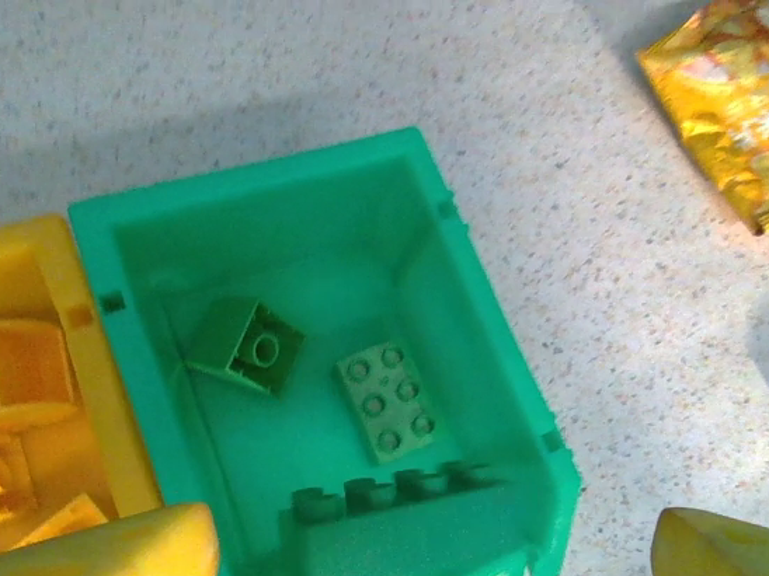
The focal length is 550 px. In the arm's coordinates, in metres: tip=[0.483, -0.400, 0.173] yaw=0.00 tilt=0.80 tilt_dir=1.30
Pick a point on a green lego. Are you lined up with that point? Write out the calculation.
Green lego: pixel (246, 346)
Going straight down, the gripper lands at: (376, 521)
Error right in the image ≈ -0.043 m
Error up in the image ≈ 0.063 m
Image right, in the arm's axes = (cos(yaw), sin(yaw)) = (cos(0.00), sin(0.00)) = (1.000, 0.000)
Image up, in the arm's axes = (-sin(yaw), cos(yaw)) = (0.000, 1.000)
Move = error right · image right + error up · image up = -0.043 · (1.000, 0.000) + 0.063 · (0.000, 1.000) = (-0.043, 0.063) m
Target = tip + move = (0.483, -0.400) + (-0.043, 0.063) = (0.440, -0.337) m
Distance to move = √((-0.043)² + 0.063²) = 0.076 m
Lined up (within 0.02 m)? 0.076 ≥ 0.02, so no
